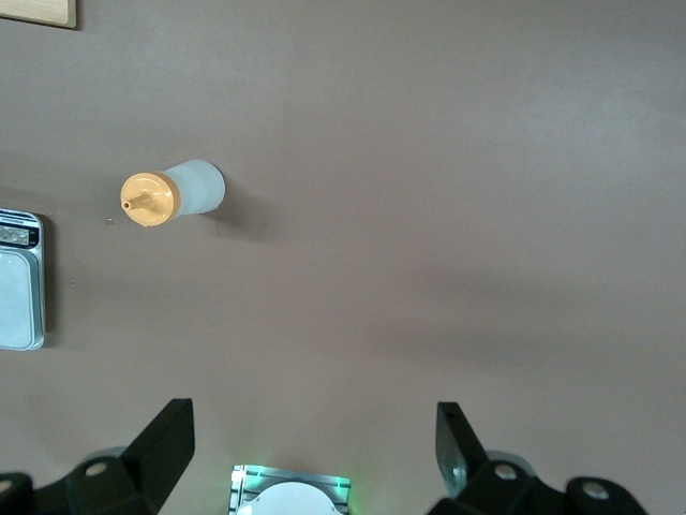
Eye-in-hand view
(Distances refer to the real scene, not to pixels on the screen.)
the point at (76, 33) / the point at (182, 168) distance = 23.7 centimetres
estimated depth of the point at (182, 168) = 47.5 centimetres
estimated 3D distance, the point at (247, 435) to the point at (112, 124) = 49.9 centimetres
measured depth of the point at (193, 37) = 51.7 centimetres
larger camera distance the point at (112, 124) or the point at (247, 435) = The point at (247, 435)
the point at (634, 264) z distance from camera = 59.3 centimetres
